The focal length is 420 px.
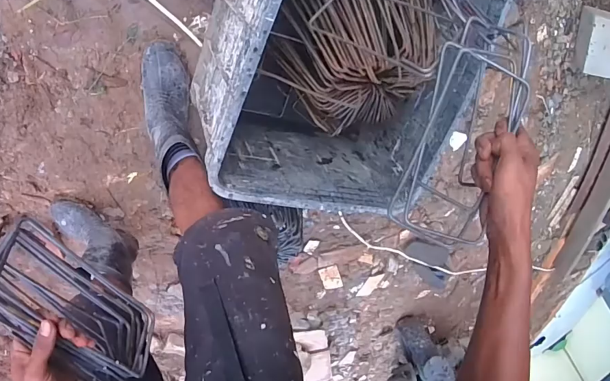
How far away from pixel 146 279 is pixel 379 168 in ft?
2.673

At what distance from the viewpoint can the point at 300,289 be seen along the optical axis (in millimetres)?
1535

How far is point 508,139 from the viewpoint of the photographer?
387mm

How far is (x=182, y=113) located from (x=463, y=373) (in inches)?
28.17

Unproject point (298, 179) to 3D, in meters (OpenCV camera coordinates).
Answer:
(-0.012, -0.019, 0.758)

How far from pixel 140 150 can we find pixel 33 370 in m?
0.722

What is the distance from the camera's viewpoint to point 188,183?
2.297 feet

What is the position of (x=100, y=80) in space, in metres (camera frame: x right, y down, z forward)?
(-0.435, -0.239, 0.811)

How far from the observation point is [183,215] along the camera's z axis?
66.1 cm

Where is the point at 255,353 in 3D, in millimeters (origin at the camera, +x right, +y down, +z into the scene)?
(-51, 199, 487)

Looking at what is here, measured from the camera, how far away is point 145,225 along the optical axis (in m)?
1.092

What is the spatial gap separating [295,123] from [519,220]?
0.673 metres

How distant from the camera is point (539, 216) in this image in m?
1.912

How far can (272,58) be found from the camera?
767mm

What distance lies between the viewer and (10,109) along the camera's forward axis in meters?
0.802

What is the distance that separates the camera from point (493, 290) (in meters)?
0.395

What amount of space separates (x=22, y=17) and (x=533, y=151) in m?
0.896
